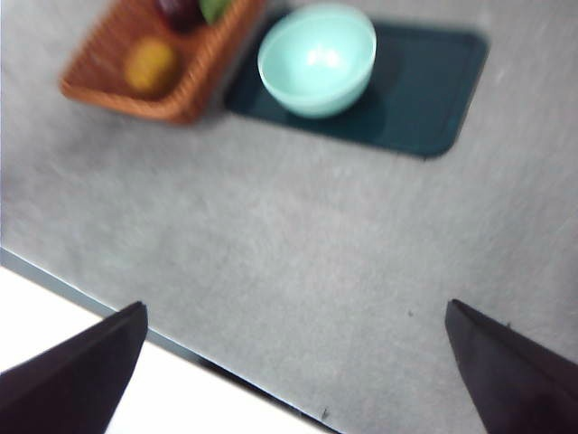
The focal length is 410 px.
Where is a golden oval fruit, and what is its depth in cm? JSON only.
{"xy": [149, 63], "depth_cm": 46.4}
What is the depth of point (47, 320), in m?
0.43
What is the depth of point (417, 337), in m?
0.33
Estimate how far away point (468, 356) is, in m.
0.11
